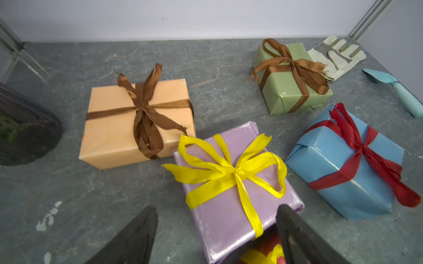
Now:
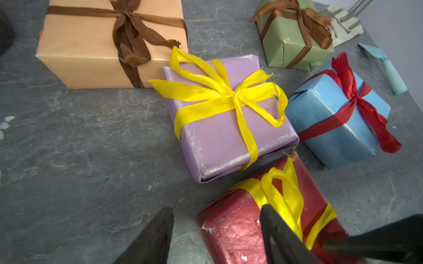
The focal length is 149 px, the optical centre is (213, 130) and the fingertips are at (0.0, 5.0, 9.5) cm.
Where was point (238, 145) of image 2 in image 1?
[243, 223]
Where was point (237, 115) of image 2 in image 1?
[239, 192]
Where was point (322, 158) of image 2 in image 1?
[337, 208]
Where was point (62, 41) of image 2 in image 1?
[97, 141]
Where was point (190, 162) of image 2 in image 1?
[201, 243]
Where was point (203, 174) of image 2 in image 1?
[212, 259]
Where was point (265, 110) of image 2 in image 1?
[265, 181]
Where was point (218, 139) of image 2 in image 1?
[224, 218]
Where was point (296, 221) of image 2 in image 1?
out of view
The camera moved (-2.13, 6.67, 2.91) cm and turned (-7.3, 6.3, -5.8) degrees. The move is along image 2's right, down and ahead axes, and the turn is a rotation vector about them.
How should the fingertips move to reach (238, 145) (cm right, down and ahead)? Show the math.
Same point in image 1: (243, 223)
Lens distortion: small, but non-square pixels can throw off triangulation
Depth ≈ 16.2 cm
Right of the camera = (x − centre x) × depth ÷ focal length = (238 − 213) × 16.2 ÷ 149 = 2.7 cm
Down from the camera = (y − centre y) × depth ÷ focal length = (145 − 130) × 16.2 ÷ 149 = 1.6 cm
Offset = (right, down, depth) − fingertips = (2.7, 1.6, 16.2) − (0.0, 5.0, 9.5) = (2.7, -3.4, 6.7) cm
Is that point where the fingertips would close? no
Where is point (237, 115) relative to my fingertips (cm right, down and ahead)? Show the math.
Same point in image 1: (239, 192)
Lens distortion: small, but non-square pixels can throw off triangulation
Depth ≈ 16.9 cm
Right of the camera ≈ 2.7 cm
Down from the camera ≈ -1.5 cm
Offset = (right, down, depth) − fingertips = (2.7, -1.5, 16.9) − (0.0, 5.0, 9.5) = (2.7, -6.5, 7.4) cm
Is that point where the fingertips would close? no
